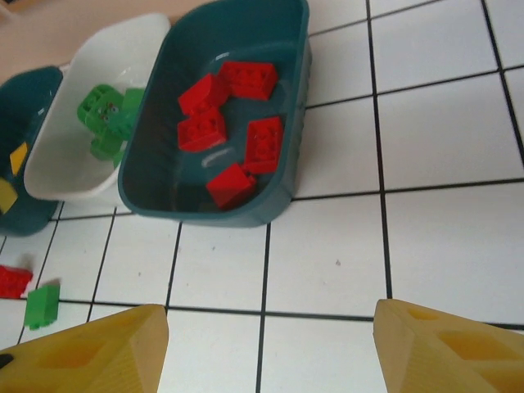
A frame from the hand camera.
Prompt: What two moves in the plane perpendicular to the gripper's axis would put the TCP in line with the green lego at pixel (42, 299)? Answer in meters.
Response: 0.246 meters to the left / 0.185 meters down

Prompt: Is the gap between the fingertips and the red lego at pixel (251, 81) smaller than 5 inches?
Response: nope

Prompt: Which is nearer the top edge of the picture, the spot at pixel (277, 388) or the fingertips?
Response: the fingertips

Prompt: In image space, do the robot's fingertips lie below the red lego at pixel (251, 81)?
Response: yep

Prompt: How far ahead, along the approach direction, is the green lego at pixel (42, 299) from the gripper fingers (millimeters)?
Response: about 200 millimeters

